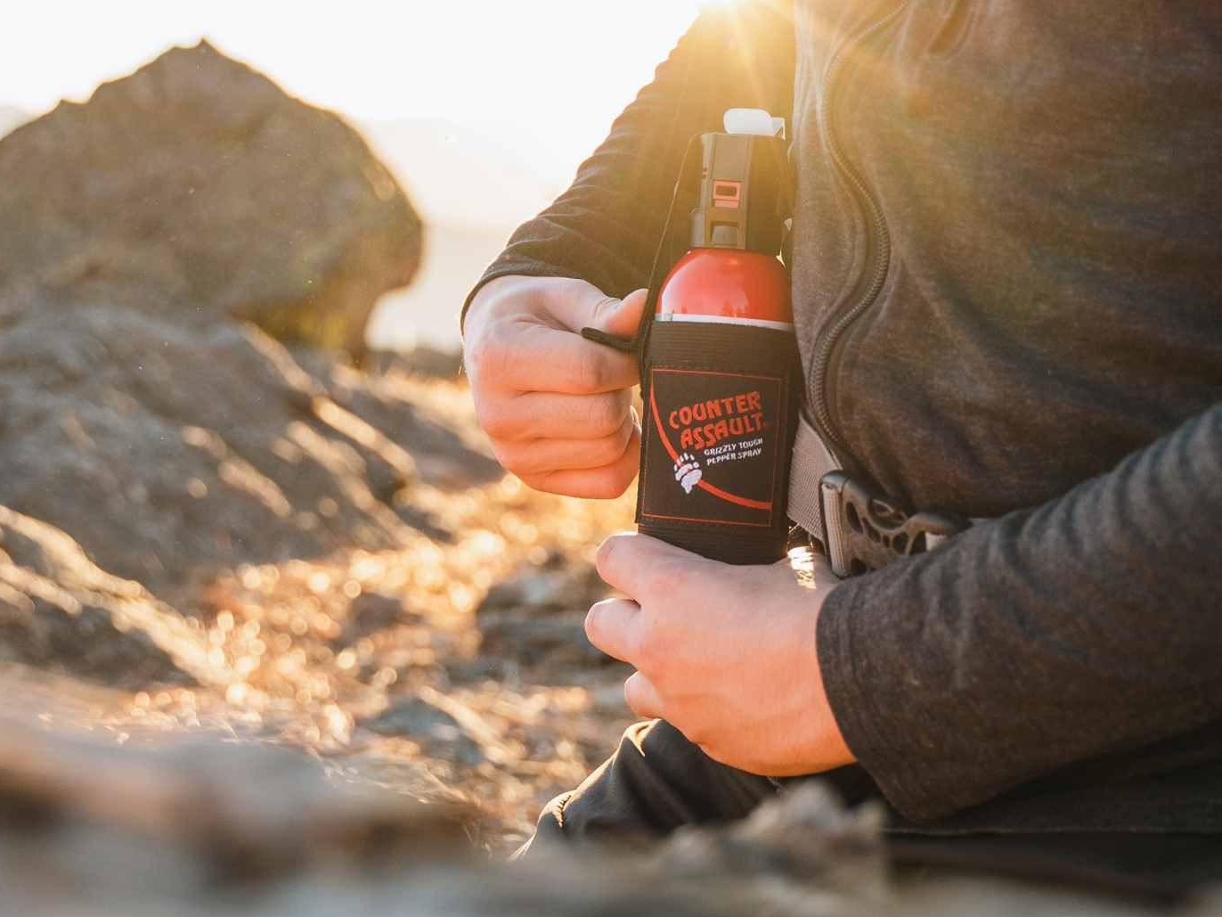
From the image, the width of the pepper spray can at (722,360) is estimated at 3.0 in.
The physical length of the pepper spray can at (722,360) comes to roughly 8.7 in.
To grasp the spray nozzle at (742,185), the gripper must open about 1.7 in.
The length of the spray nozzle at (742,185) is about 2.8 in.
